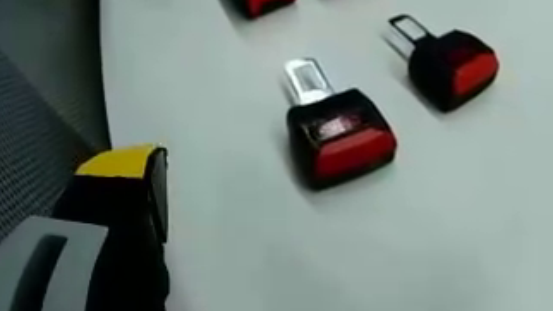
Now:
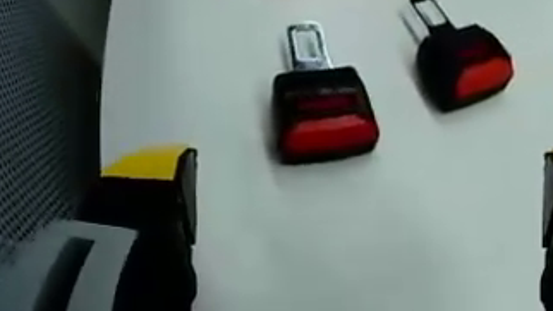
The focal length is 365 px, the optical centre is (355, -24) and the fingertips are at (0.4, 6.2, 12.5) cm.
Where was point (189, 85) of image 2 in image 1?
[204, 135]
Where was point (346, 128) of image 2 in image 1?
[365, 143]
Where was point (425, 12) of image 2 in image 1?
[406, 30]
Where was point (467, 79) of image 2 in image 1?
[461, 79]
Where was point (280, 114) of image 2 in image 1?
[301, 143]
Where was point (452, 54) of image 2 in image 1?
[441, 60]
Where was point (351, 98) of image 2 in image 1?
[363, 116]
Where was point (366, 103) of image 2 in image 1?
[379, 117]
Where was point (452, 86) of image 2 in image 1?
[449, 88]
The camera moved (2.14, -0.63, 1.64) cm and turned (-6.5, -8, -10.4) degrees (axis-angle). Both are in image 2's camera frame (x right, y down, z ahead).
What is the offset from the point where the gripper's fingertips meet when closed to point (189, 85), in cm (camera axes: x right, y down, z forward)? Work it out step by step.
In image 1: (204, 135)
Lens distortion: too large to triangulate
Estimated depth: about 19.6 cm
Right of the camera: about -10.0 cm
Down from the camera: about 6.5 cm
Offset = (right, down, depth) - fingertips = (-10.0, 6.5, 19.6) - (0.4, 6.2, 12.5) = (-10.4, 0.3, 7.1) cm
If I closed now, would that point be between the fingertips? no
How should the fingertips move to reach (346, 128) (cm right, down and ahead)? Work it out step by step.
In image 1: (365, 143)
Lens distortion: large, but it mostly cancels out here
With the camera's turn undone = (365, 143) rotated by (6.5, 8, 10.4) degrees = (389, 100)
Shift in x = 389 - 346 = 43 px
Pixels from centre = 389 - 355 = 34 px
Depth = (focal length * move right - pixels from centre * move ahead) / shift = (365 * 2.14 - 34 * 1.64) / 43 = (781.1 - 55.76) / 43 = 725.34 / 43 = 16.9 cm
Right of the camera: about -0.5 cm
Down from the camera: about 7.5 cm
Offset = (right, down, depth) - fingertips = (-0.5, 7.5, 16.9) - (0.4, 6.2, 12.5) = (-0.9, 1.3, 4.4) cm
If I closed now, would that point be between the fingertips? no
